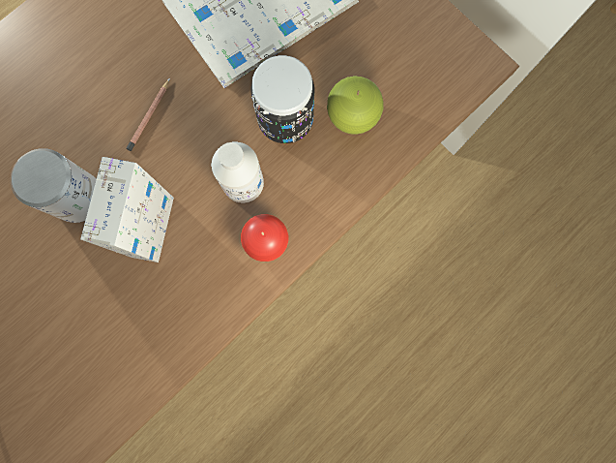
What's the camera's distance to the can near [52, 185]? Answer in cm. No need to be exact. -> 63
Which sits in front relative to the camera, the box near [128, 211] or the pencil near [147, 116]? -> box
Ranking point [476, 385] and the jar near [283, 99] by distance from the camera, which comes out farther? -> point [476, 385]
